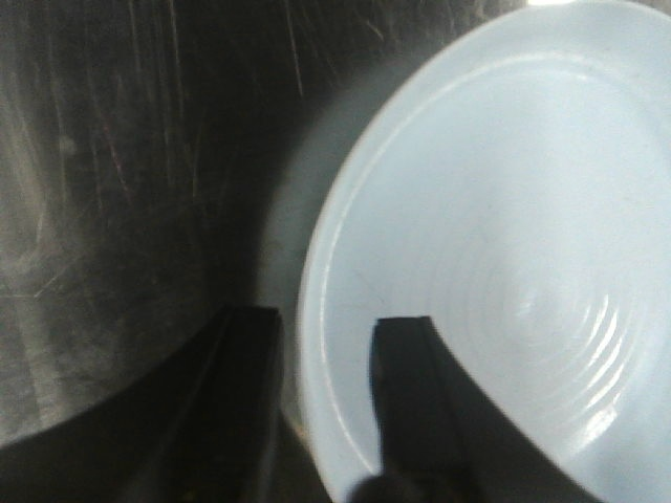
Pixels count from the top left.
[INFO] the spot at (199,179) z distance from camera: 14.3 cm
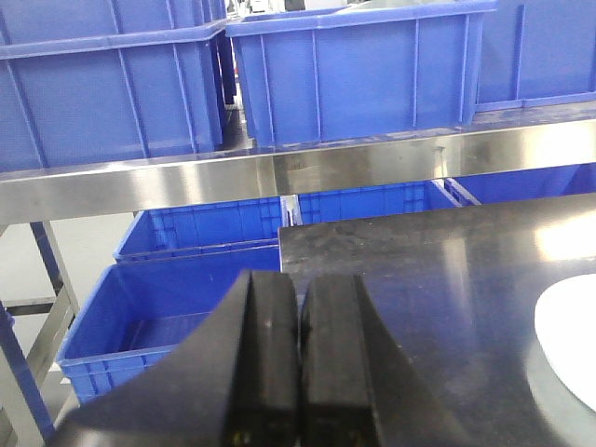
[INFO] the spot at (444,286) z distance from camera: 46.9 cm
